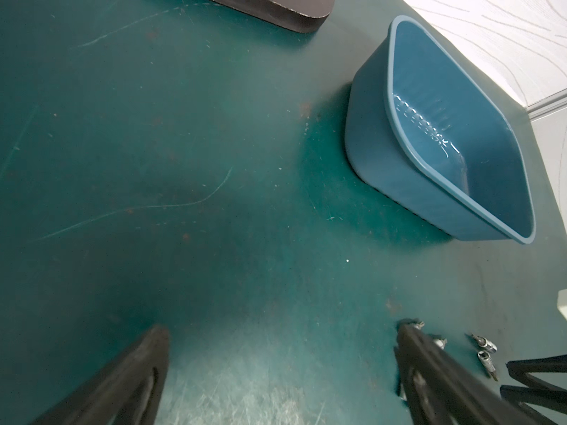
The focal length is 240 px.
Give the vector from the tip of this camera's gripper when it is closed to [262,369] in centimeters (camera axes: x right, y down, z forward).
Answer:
(-1.3, 4.1, 5.1)

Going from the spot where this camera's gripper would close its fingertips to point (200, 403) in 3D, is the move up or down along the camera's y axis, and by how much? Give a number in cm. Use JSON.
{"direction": "down", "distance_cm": 4.6}

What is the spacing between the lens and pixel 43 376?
0.337ft

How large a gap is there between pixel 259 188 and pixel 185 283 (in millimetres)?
76

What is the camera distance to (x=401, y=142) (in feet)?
0.552

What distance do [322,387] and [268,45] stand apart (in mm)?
258

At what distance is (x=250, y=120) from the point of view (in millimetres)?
183

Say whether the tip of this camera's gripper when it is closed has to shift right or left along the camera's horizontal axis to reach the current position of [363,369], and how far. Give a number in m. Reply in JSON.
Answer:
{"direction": "right", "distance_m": 0.060}

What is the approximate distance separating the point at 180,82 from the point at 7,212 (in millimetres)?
113

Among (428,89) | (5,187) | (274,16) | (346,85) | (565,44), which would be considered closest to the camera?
(5,187)

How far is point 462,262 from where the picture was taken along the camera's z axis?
287 millimetres

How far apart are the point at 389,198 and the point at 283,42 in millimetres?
176

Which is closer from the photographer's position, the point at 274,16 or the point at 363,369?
the point at 363,369

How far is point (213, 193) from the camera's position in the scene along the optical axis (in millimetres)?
156

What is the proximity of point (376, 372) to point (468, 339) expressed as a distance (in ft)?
0.476

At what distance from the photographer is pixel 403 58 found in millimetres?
249

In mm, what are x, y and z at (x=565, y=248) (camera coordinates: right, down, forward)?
(590, 70, 497)

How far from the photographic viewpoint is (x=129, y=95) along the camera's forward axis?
0.472 feet

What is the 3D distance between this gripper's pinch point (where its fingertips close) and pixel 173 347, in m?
0.069

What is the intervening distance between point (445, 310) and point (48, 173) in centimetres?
33.6

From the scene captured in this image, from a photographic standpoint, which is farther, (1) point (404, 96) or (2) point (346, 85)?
(1) point (404, 96)

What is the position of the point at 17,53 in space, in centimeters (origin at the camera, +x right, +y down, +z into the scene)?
(-13.7, -7.7, 12.1)

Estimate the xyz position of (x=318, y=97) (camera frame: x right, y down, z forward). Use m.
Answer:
(0.033, -0.104, 0.226)

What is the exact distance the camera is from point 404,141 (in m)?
0.167

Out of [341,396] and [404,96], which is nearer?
[341,396]

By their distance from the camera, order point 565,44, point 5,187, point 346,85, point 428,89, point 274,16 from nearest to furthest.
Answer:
point 5,187, point 274,16, point 346,85, point 428,89, point 565,44

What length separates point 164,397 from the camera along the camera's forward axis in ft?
0.397
